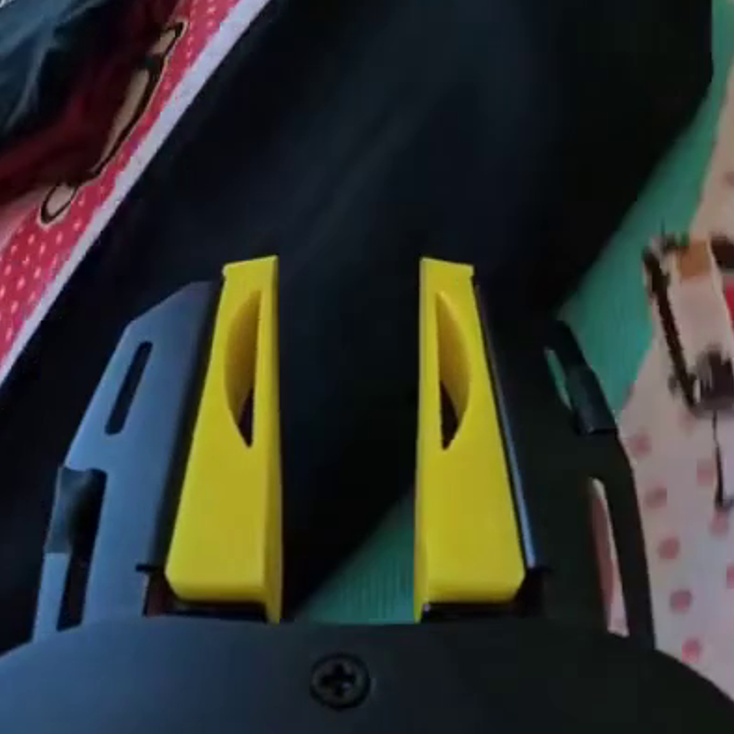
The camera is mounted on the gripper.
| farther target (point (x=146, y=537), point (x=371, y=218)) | Point (x=371, y=218). |
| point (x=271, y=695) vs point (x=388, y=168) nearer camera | Point (x=271, y=695). |
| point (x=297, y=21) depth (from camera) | 24.2 centimetres. |
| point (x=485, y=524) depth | 7.1 centimetres. |
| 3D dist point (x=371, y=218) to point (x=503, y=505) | 14.1 centimetres. |
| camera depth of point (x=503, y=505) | 7.3 centimetres. |
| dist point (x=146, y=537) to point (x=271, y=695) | 2.9 centimetres. |
